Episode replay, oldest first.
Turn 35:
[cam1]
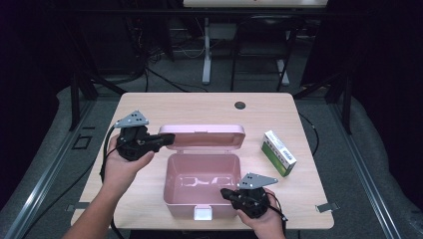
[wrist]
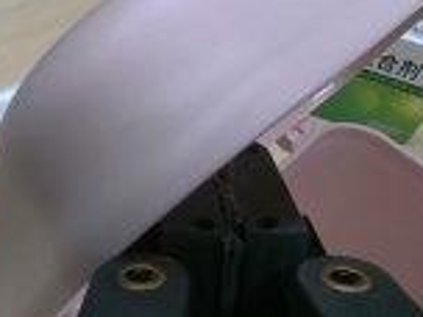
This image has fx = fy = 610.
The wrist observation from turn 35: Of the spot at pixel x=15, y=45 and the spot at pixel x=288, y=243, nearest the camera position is the spot at pixel x=288, y=243.
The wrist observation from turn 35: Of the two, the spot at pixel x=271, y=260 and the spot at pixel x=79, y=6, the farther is the spot at pixel x=79, y=6.
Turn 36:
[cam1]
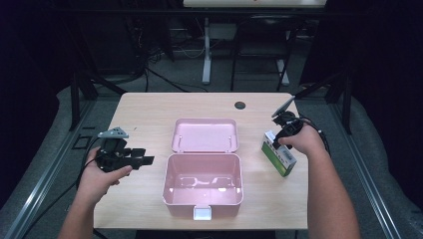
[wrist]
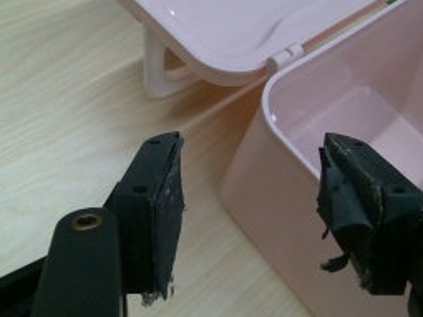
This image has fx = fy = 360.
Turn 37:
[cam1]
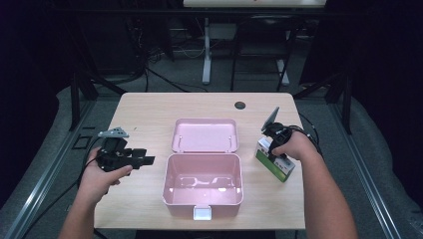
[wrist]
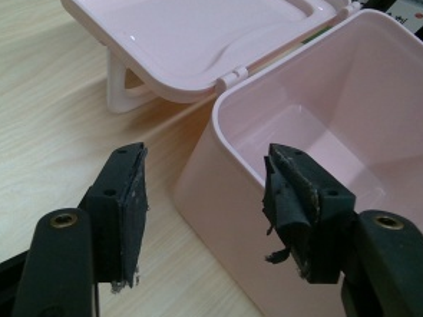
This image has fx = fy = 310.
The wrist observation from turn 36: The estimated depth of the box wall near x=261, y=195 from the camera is 212 mm.
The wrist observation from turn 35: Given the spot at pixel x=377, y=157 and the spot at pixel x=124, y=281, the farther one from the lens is the spot at pixel x=377, y=157.
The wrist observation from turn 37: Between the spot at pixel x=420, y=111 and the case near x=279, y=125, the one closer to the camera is the spot at pixel x=420, y=111.
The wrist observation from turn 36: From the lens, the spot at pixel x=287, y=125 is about 305 mm away.
